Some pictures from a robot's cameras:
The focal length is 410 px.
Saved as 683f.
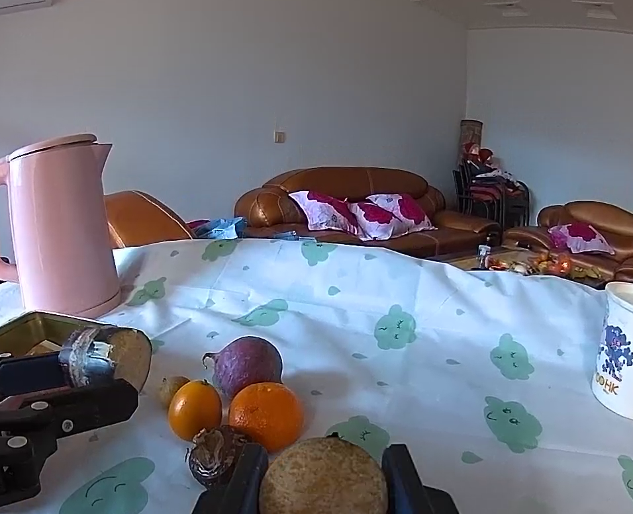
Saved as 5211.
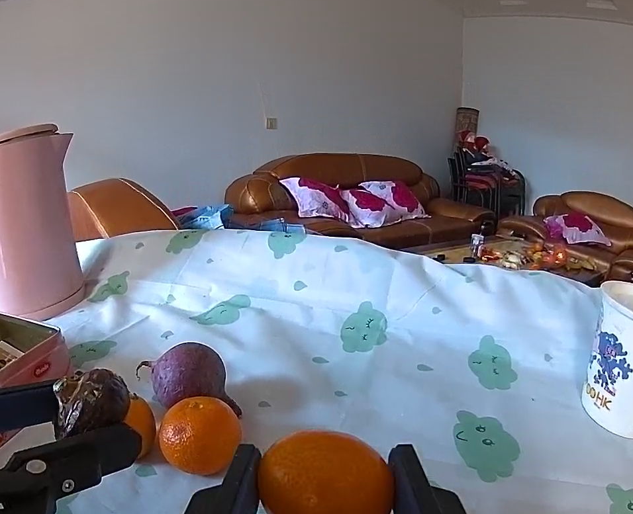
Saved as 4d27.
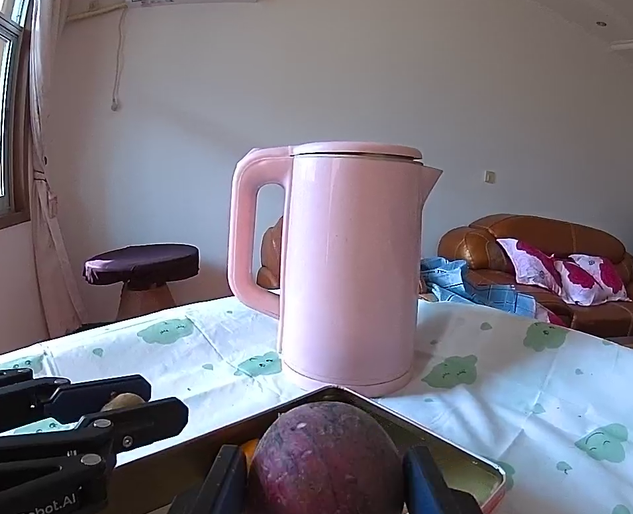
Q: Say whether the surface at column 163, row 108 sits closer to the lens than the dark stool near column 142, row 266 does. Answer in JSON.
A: {"estimate": false}
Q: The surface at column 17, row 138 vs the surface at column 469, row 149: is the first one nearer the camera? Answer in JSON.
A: {"estimate": true}
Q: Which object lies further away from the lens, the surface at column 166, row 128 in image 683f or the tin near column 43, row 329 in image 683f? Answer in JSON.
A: {"estimate": "surface at column 166, row 128 in image 683f"}
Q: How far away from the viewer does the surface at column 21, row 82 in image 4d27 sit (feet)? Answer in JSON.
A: {"estimate_ft": 5.3}
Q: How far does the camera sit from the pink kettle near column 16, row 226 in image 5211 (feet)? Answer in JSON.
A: {"estimate_ft": 1.2}
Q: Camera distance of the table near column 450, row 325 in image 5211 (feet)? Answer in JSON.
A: {"estimate_ft": 1.2}
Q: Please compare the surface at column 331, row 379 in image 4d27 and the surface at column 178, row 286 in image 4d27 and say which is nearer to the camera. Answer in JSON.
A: {"estimate": "surface at column 331, row 379 in image 4d27"}
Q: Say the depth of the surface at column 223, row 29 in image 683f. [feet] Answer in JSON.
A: {"estimate_ft": 8.5}
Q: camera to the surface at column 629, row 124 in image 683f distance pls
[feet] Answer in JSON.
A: {"estimate_ft": 9.7}
